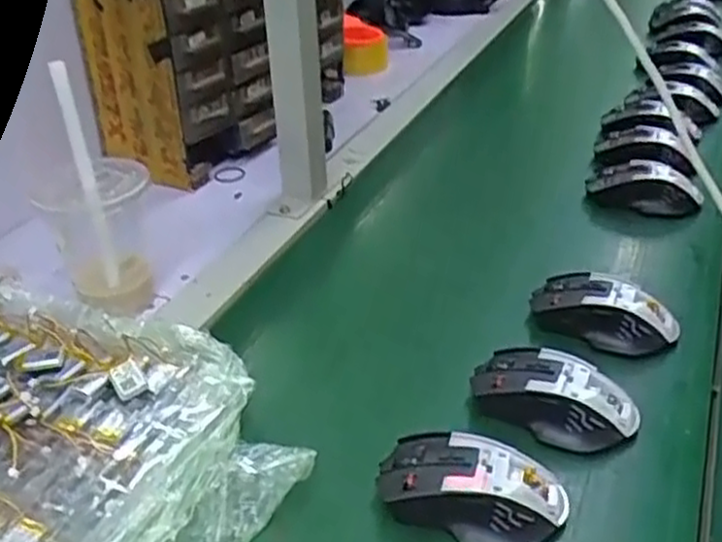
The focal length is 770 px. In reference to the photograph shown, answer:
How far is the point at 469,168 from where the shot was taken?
3.468 ft

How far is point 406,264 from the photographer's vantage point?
984mm

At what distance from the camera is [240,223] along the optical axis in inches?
33.74

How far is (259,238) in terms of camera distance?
0.840 m

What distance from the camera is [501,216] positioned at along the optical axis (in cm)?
102.4

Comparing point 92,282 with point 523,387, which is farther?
point 92,282

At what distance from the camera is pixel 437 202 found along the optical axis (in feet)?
3.366

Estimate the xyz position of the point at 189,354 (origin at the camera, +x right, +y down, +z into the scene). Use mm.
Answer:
(-125, 60, 560)

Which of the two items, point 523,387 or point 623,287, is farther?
point 623,287

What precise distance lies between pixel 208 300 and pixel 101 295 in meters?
0.186

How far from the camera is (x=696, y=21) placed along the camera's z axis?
1.255m

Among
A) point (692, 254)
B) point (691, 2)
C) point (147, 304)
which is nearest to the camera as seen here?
point (147, 304)

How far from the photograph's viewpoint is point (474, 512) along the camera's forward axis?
464 mm

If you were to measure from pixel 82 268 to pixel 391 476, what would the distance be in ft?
1.114

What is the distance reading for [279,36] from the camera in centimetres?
77.1

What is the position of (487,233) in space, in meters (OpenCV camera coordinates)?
(0.167, -0.049, 1.016)

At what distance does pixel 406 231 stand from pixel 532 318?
375mm

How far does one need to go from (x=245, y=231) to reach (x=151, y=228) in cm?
10.9

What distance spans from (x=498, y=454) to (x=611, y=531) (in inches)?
3.28

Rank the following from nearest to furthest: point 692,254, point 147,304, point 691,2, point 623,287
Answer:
point 623,287 → point 147,304 → point 692,254 → point 691,2

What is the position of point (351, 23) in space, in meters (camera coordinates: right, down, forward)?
(-0.014, -0.374, 1.165)

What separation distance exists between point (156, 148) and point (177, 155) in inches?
1.15

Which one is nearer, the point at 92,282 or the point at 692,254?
the point at 92,282
